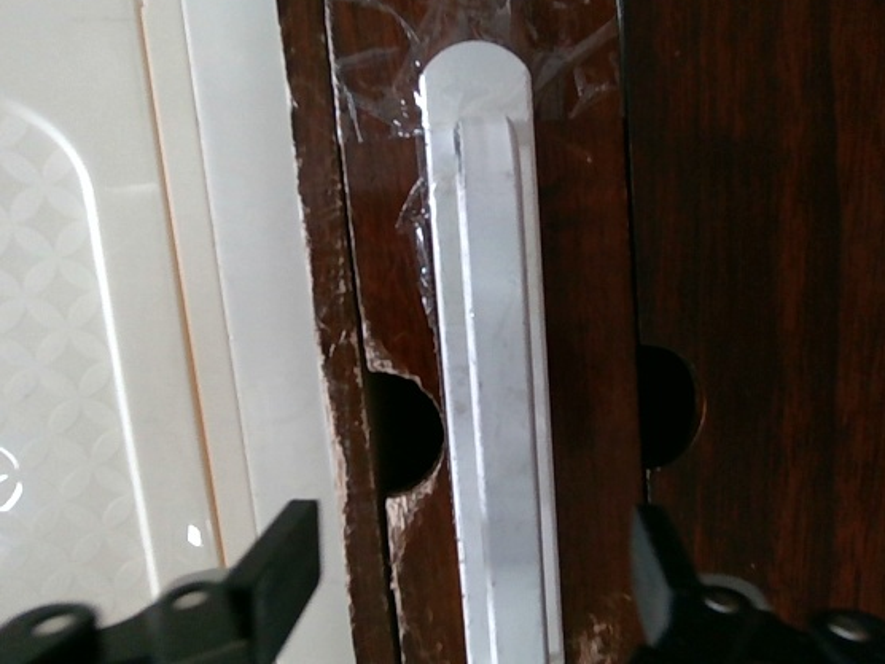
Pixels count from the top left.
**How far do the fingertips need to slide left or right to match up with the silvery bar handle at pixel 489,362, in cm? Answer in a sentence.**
The lateral shift required before the jaws line up with the silvery bar handle at pixel 489,362 is 0.6 cm right.

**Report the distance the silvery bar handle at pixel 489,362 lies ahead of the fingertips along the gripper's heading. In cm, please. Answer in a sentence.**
Moving straight along its axis, the tool tip reaches the level of the silvery bar handle at pixel 489,362 after 0.8 cm.

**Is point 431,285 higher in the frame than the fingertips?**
Yes.

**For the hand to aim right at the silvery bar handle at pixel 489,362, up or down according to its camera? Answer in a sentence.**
In this camera frame, the fingers aim at the silvery bar handle at pixel 489,362 once they move up.

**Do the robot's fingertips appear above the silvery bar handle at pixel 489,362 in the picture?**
No.

